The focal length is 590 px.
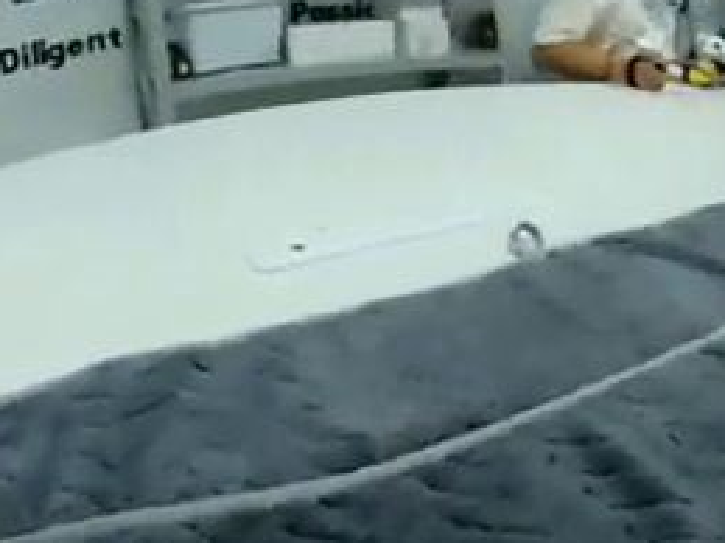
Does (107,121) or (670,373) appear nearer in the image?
(670,373)

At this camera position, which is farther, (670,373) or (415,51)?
(415,51)

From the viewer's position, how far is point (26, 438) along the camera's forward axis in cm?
21.2

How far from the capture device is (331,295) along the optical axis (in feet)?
1.062

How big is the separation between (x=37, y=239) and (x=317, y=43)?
1.983 meters

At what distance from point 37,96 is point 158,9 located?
0.773 m

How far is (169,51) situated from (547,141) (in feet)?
6.190

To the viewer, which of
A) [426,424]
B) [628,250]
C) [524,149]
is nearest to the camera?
[426,424]

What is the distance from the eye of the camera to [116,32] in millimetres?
2192

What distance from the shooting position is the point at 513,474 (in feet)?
0.623

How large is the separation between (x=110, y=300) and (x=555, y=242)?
0.929 feet

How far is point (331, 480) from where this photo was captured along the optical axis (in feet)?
0.625

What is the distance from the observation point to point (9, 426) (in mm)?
217

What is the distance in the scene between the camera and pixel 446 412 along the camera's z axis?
0.223 meters

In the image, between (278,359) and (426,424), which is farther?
(278,359)

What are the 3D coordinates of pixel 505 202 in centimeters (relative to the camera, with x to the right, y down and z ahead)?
(11.2, -5.5, 45.8)

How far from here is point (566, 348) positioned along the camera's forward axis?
260mm

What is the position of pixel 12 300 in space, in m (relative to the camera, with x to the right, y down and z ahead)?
(-0.228, 0.014, 0.341)

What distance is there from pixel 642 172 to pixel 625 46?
3.230 feet

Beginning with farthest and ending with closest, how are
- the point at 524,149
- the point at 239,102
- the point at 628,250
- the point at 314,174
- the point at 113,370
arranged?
1. the point at 239,102
2. the point at 524,149
3. the point at 314,174
4. the point at 628,250
5. the point at 113,370

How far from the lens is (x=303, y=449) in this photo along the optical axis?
0.207m

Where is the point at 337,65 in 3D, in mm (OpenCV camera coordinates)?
(-98, -810, 2240)

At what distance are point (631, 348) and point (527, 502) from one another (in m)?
0.115
